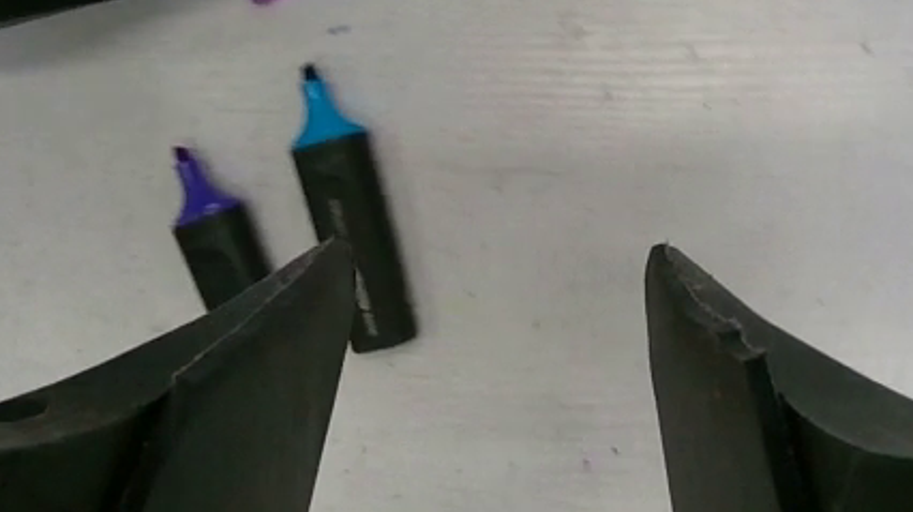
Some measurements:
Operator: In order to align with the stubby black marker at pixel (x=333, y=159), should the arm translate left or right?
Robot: Pretty sure it's left.
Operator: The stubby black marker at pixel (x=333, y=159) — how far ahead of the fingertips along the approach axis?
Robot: About 10 cm along the axis.
